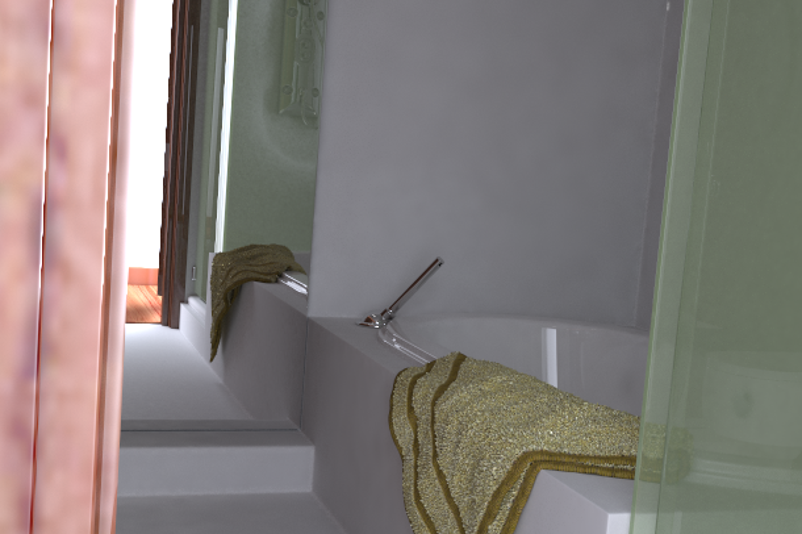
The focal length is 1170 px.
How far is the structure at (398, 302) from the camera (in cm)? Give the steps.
Edges: (365, 326), (443, 262)
True size ≈ 27.8 cm
Size in pixels = √((443 - 365)² + (326 - 262)²) = 101 px
Distance = focal length × true size / size in pixels = 1170 × 27.8 / 101 = 322.0 cm
